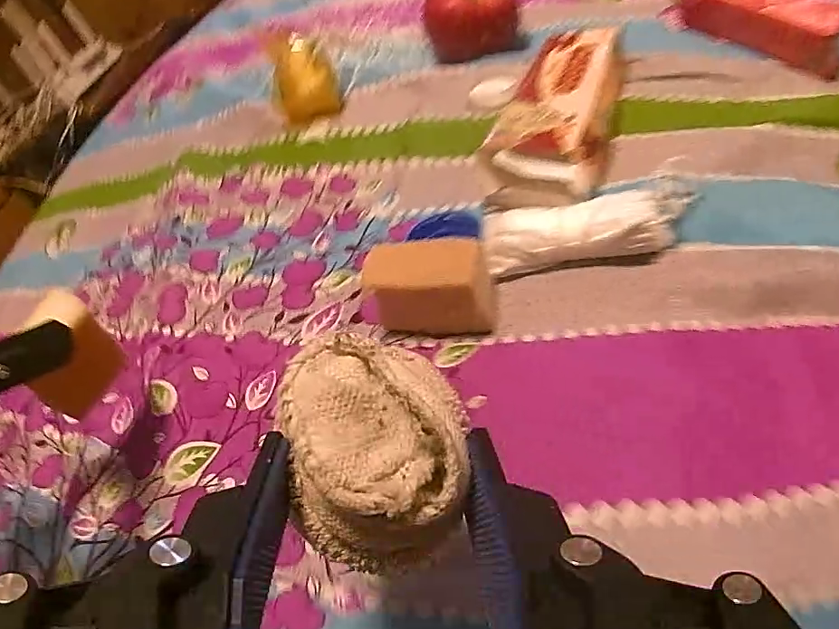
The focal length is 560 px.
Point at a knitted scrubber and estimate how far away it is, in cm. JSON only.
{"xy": [374, 424], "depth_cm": 11.5}
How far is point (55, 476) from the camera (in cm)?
26.1
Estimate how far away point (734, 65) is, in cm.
29.4
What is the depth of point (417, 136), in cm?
35.2
